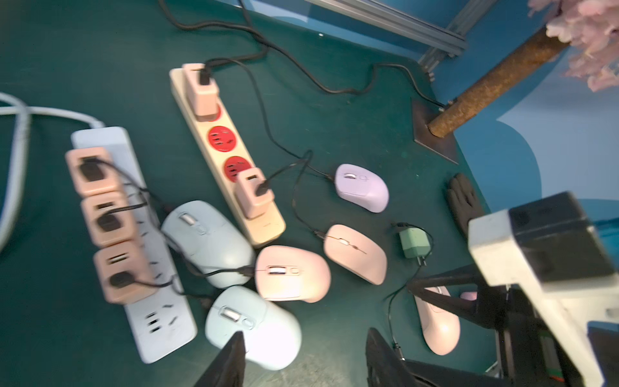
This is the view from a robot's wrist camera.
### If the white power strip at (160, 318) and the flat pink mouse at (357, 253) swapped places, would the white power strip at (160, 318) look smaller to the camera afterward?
yes

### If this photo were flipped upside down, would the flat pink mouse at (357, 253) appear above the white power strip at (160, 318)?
no

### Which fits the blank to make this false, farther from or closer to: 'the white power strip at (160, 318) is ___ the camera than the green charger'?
farther from

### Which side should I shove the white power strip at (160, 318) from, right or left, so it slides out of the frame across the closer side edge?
right

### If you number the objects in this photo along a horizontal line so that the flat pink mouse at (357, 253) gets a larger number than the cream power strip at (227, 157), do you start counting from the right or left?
left

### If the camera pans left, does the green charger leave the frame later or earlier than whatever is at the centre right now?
earlier

